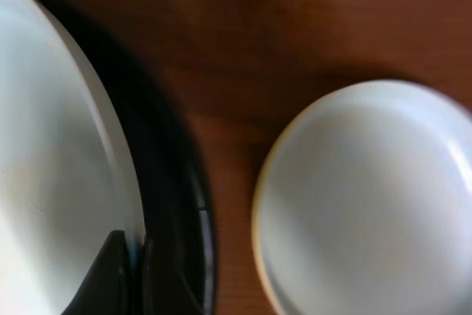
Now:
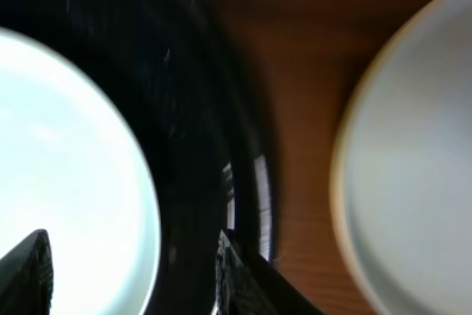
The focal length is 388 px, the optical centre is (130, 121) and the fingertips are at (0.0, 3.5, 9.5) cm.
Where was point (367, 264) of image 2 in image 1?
[280, 296]
